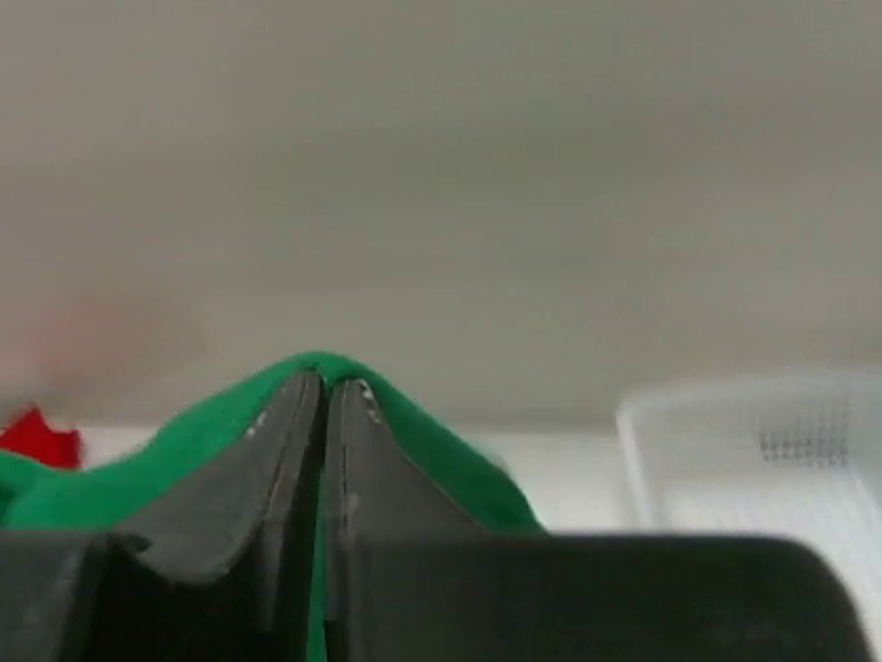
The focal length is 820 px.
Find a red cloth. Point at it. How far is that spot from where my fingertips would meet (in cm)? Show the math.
Where the fingertips would meet: at (323, 399), depth ≈ 14.9 cm
Red cloth: at (57, 447), depth ≈ 101.5 cm
Ahead = object depth - fingertip depth = 101.5 - 14.9 = 86.6 cm
Right of the fingertips ≈ -36.8 cm
Down from the fingertips ≈ 15.6 cm
Distance = √(ahead² + right² + down²) = √(86.6² + (-36.8)² + 15.6²) = 95.4 cm
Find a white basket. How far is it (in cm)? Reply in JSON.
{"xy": [845, 464], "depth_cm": 79.4}
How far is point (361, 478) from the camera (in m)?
0.10
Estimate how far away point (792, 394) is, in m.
0.79
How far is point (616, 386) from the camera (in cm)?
84.6
